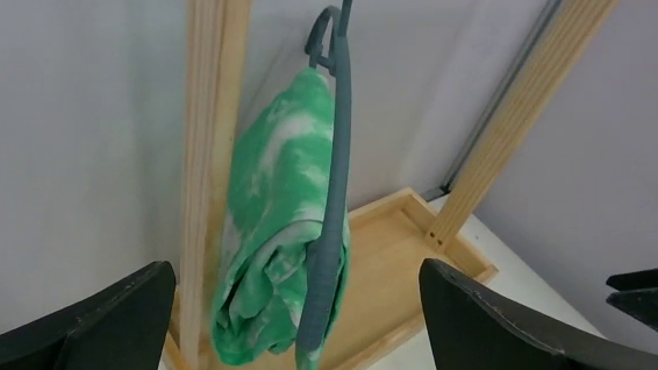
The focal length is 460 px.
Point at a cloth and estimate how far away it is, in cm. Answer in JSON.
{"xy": [279, 177], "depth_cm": 36.8}
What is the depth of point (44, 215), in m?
0.481
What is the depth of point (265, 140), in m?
0.430
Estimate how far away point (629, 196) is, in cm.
76.5
